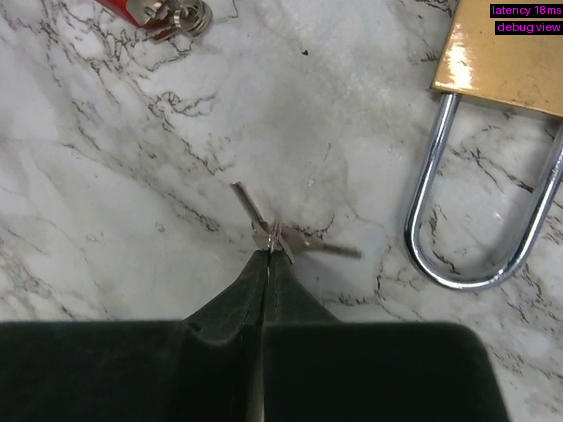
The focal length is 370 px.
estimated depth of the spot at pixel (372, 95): 14.7 centimeters
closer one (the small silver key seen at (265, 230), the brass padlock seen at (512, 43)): the brass padlock
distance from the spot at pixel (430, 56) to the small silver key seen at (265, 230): 9.7 centimeters
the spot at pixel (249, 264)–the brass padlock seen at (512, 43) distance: 11.4 centimeters
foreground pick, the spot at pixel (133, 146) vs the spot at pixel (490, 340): the spot at pixel (490, 340)
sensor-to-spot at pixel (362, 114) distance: 14.9 centimeters
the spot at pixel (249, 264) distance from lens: 12.7 centimeters
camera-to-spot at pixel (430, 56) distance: 13.9 centimeters
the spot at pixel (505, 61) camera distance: 11.9 centimeters
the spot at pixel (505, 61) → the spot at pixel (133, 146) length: 16.2 centimeters
